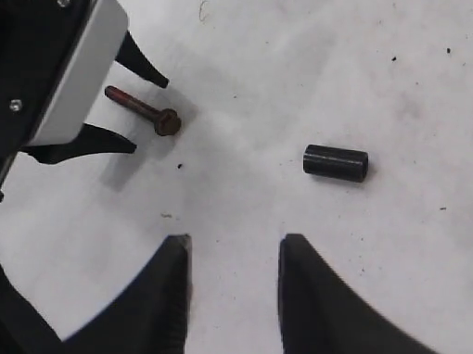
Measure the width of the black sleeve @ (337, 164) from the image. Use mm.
Somewhere near 17 millimetres.
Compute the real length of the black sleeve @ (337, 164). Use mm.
Maybe 36 millimetres.
